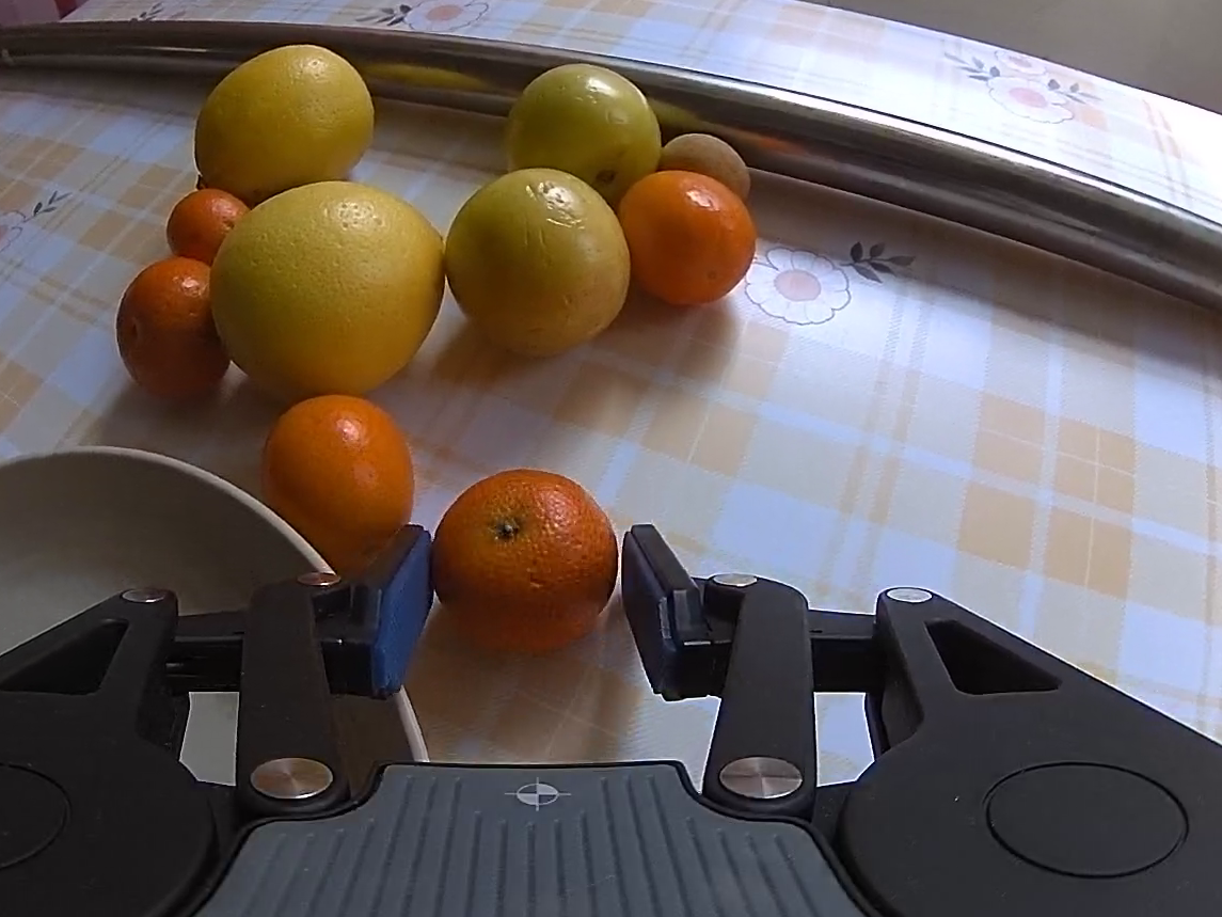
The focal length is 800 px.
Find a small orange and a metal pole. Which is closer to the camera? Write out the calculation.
Small orange: at (528, 557), depth ≈ 13.6 cm
Metal pole: at (939, 151), depth ≈ 21.3 cm
Depths: 13.6 < 21.3
Closer: small orange
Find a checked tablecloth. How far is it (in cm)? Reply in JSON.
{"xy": [939, 467], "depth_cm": 17.8}
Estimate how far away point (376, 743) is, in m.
0.130
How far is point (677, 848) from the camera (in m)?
0.047
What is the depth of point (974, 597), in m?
0.156
